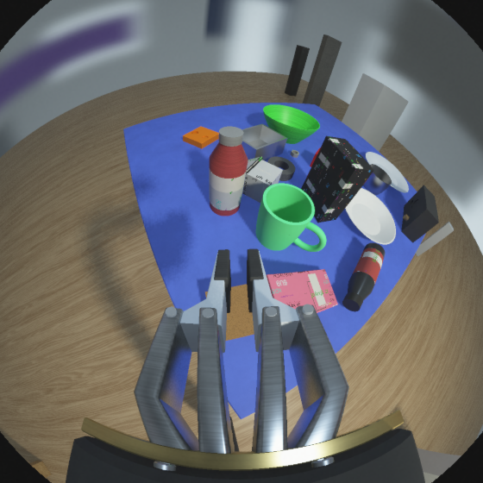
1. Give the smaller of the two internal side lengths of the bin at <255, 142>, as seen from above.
0.07 m
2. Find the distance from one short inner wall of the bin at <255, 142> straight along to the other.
0.10 m
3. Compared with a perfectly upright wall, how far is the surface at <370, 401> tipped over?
90°
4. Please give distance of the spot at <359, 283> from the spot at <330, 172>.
0.18 m
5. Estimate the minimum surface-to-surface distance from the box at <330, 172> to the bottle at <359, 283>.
0.08 m
